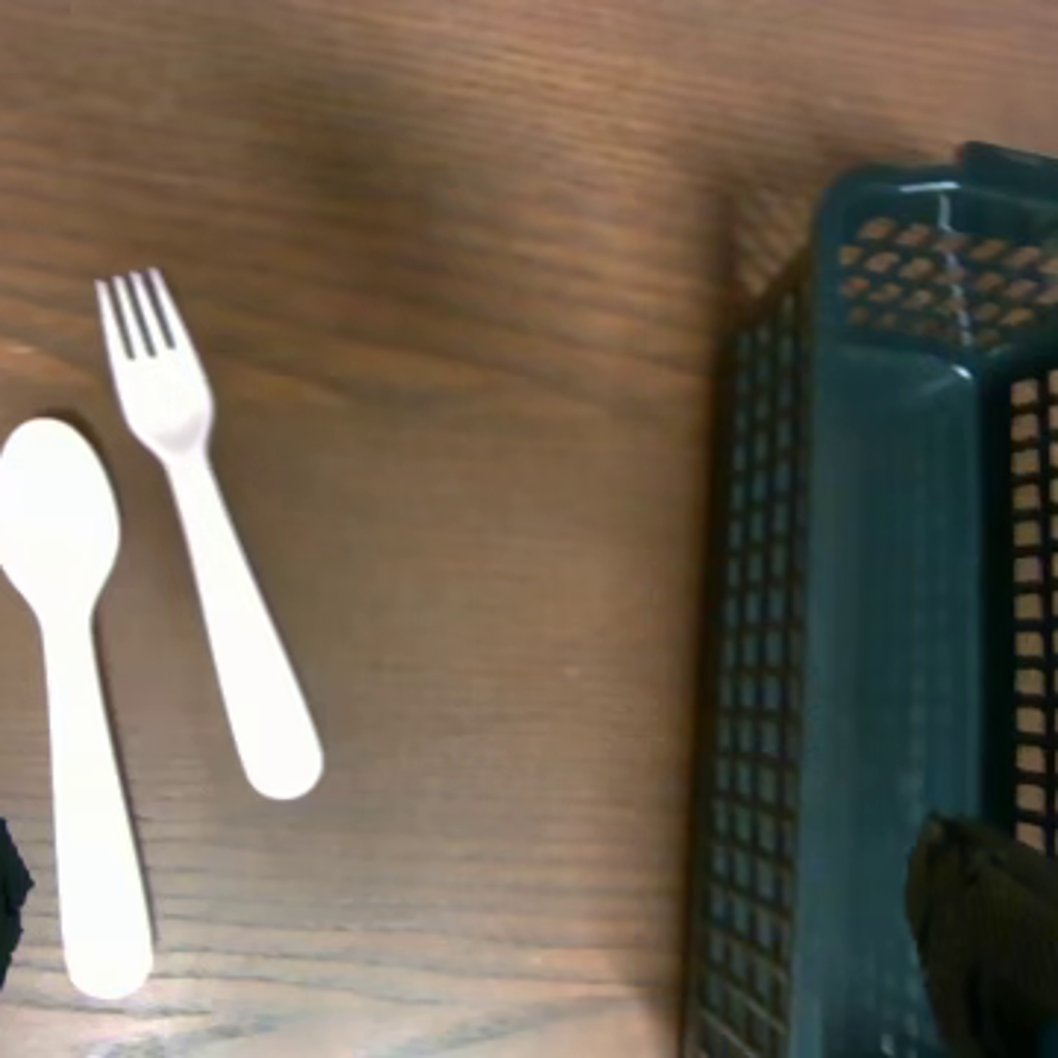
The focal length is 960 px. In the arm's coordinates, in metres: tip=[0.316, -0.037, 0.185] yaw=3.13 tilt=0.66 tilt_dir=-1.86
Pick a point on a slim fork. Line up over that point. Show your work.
Slim fork: at (163, 386)
Spot straight below the gripper: (312, 756)
Offset right in the picture: about -0.048 m
Offset up in the picture: about 0.108 m
Picture right, in the arm's axes = (cos(yaw), sin(yaw)) = (cos(3.13), sin(3.13)) = (-1.000, 0.012)
Picture up, in the arm's axes = (-sin(yaw), cos(yaw)) = (-0.012, -1.000)
Move = offset right * picture right + offset up * picture up = -0.048 * (-1.000, 0.012) + 0.108 * (-0.012, -1.000) = (0.047, -0.109) m
Goal = tip + move = (0.316, -0.037) + (0.047, -0.109) = (0.363, -0.146) m
Distance to move = sqrt(0.047^2 + (-0.109)^2) = 0.119 m
Lined up before the move (within 0.02 m)? 0.119 >= 0.02, so no
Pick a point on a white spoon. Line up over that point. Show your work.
White spoon: at (51, 501)
Spot straight below the gripper: (312, 756)
Offset right in the picture: about -0.077 m
Offset up in the picture: about 0.071 m
Picture right, in the arm's axes = (cos(yaw), sin(yaw)) = (cos(3.13), sin(3.13)) = (-1.000, 0.012)
Picture up, in the arm's axes = (-sin(yaw), cos(yaw)) = (-0.012, -1.000)
Move = offset right * picture right + offset up * picture up = -0.077 * (-1.000, 0.012) + 0.071 * (-0.012, -1.000) = (0.076, -0.072) m
Goal = tip + move = (0.316, -0.037) + (0.076, -0.072) = (0.392, -0.109) m
Distance to move = sqrt(0.076^2 + (-0.072)^2) = 0.105 m
Lined up before the move (within 0.02 m)? 0.105 >= 0.02, so no
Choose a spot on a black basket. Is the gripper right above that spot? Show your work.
Black basket: at (971, 662)
Spot straight below the gripper: (312, 756)
Offset right in the picture: about 0.223 m
Offset up in the picture: about 0.030 m
Picture right, in the arm's axes = (cos(yaw), sin(yaw)) = (cos(3.13), sin(3.13)) = (-1.000, 0.012)
Picture up, in the arm's axes = (-sin(yaw), cos(yaw)) = (-0.012, -1.000)
Move = offset right * picture right + offset up * picture up = 0.223 * (-1.000, 0.012) + 0.030 * (-0.012, -1.000) = (-0.223, -0.027) m
Goal = tip + move = (0.316, -0.037) + (-0.223, -0.027) = (0.093, -0.064) m
Distance to move = sqrt((-0.223)^2 + (-0.027)^2) = 0.225 m
Lined up (within 0.02 m)? 0.225 >= 0.02, so no
